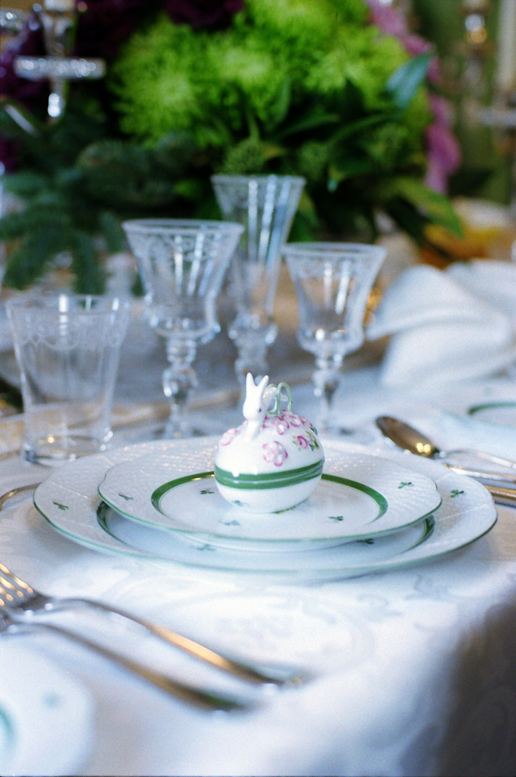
### Would you mind estimating how wide the porcelain egg trinket box is?
2.2 in

### So how far is the crystal wine glass seen at (181, 293) from the cut crystal champagne flute seen at (256, 259)?
4.9 in

### how far away is the crystal wine glass seen at (181, 293) from the camera in this shot
36.5 in

### Which one is farther, camera-wise: the porcelain egg trinket box or the cut crystal champagne flute seen at (256, 259)?
The cut crystal champagne flute

### how long is the thing, the crystal wine glass seen at (181, 293)
6.2 in

